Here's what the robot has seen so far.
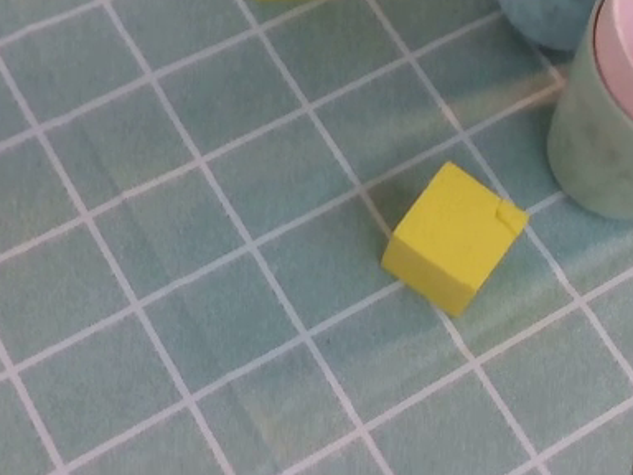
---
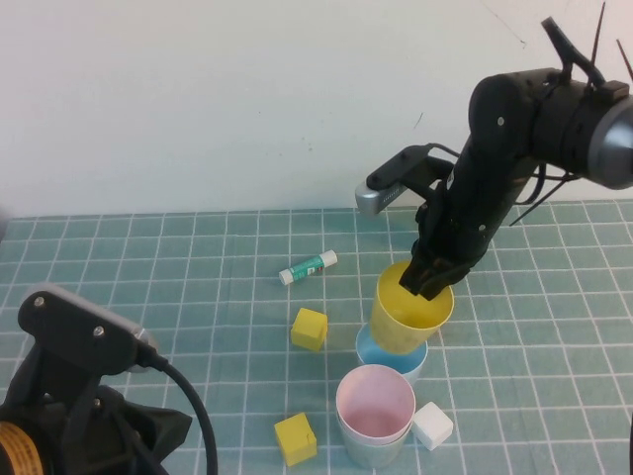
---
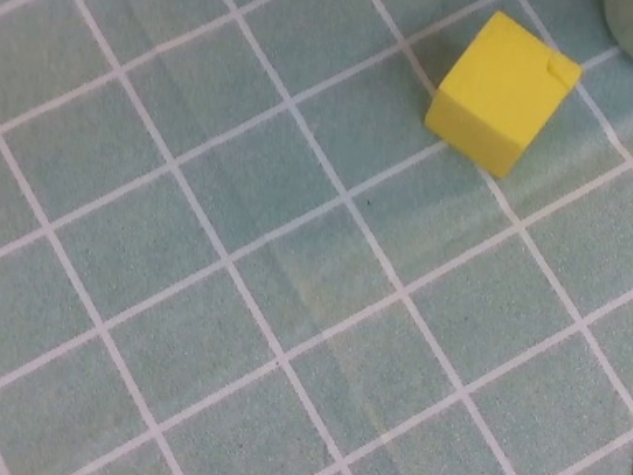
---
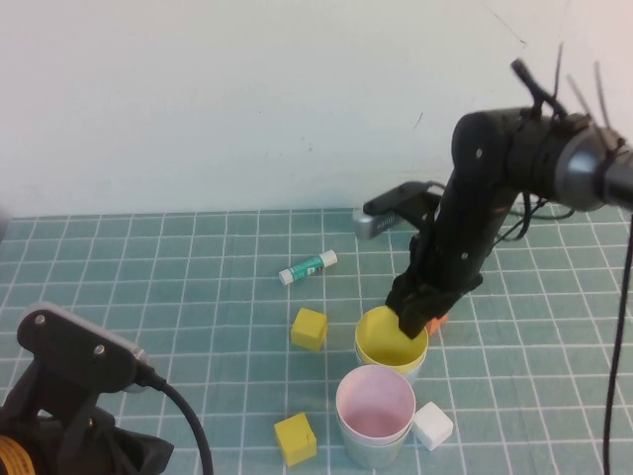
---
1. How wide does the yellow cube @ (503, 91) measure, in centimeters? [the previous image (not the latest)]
3.5 cm.
